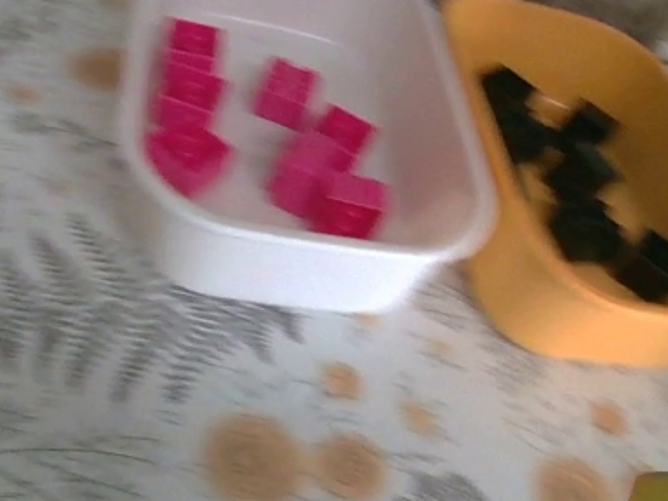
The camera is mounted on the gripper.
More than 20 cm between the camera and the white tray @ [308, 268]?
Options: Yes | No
Yes
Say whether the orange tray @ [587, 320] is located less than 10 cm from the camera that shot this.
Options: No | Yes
No
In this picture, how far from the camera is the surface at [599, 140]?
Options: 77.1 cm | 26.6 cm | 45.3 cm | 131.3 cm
45.3 cm
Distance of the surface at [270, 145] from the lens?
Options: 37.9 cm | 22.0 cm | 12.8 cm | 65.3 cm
37.9 cm
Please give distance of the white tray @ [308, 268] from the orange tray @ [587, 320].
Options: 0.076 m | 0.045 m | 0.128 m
0.128 m
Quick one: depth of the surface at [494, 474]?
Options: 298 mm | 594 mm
298 mm
